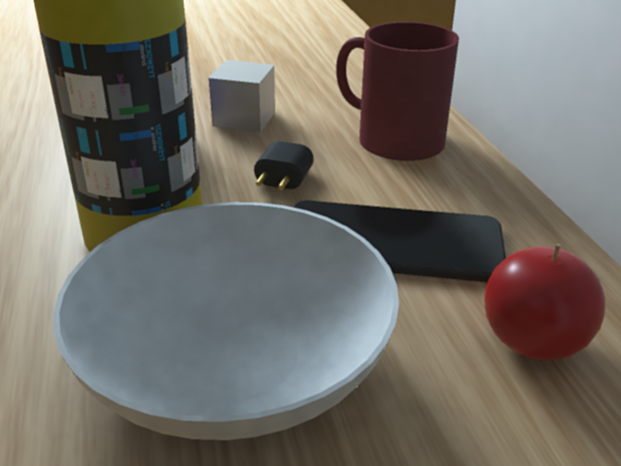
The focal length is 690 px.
Comparing pixel 244,123 with the phone at 423,239, the object at greater depth is pixel 244,123.
The distance from the camera to the plug at 284,165 is 551 mm.
The distance of the phone at 423,239 from the plug at 284,165 is about 132 mm.
Pixel 90,68 sits 399 mm from the camera.
Seen from the camera, pixel 68,200 lies at a depth of 547 mm.
From where the picture was taken, pixel 509,248 is about 498 mm away.
The camera sees the mug at 403,88 at a depth of 571 mm.
